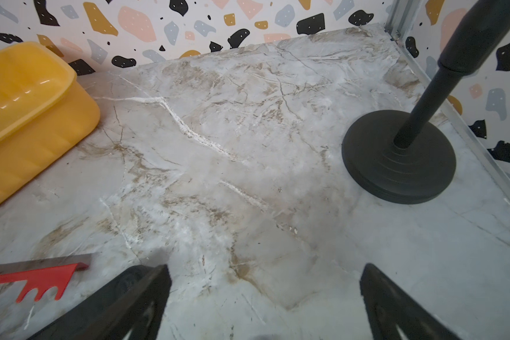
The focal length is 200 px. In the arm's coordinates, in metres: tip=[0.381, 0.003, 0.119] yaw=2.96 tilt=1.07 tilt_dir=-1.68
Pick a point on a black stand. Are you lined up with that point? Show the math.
Black stand: pixel (397, 153)
Where the gripper would land if lowered straight down: (281, 291)
Offset right in the picture ≈ 0.132 m
Offset up in the picture ≈ 0.119 m
Picture right, in the arm's axes = (cos(yaw), sin(yaw)) = (cos(2.96), sin(2.96)) = (-0.984, 0.181)
Picture up, in the arm's axes = (-sin(yaw), cos(yaw)) = (-0.181, -0.984)
Move = offset right × picture right + offset up × picture up = 0.132 × (-0.984, 0.181) + 0.119 × (-0.181, -0.984) = (-0.151, -0.093) m
Goal = tip + move = (0.381, 0.003) + (-0.151, -0.093) = (0.230, -0.090) m
Length of the move = √((-0.151)² + (-0.093)²) = 0.177 m
Lined up (within 0.02 m)? 0.177 ≥ 0.02, so no
